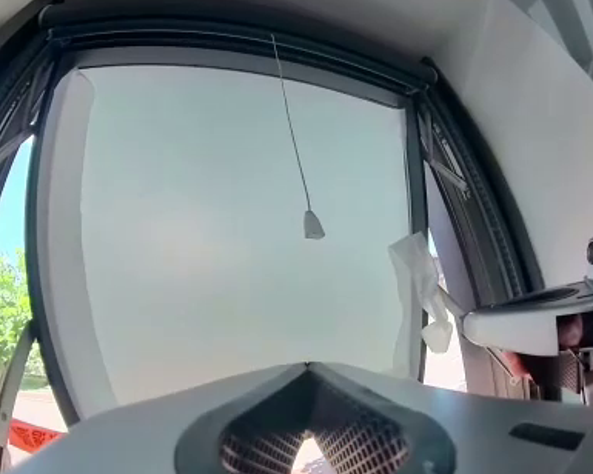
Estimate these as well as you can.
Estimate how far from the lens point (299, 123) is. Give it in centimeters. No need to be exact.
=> about 46 centimeters
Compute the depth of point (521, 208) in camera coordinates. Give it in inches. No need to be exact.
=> about 13 inches
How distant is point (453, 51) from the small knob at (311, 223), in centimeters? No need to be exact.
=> about 58 centimeters
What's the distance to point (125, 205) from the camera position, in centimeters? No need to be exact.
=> about 34 centimeters
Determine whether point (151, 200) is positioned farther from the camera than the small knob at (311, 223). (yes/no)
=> no
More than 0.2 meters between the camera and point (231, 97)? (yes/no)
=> yes
